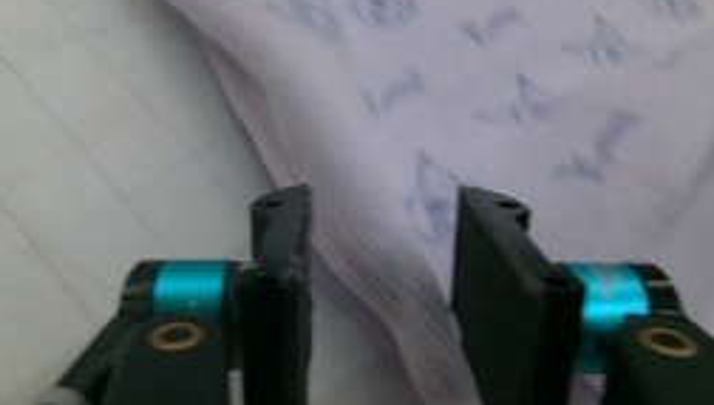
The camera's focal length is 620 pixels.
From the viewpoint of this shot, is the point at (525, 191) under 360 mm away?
yes
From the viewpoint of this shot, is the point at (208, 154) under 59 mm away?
no
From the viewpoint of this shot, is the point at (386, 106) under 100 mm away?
no
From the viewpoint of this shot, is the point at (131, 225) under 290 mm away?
yes
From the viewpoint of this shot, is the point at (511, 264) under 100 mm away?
yes
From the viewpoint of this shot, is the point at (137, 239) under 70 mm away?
no
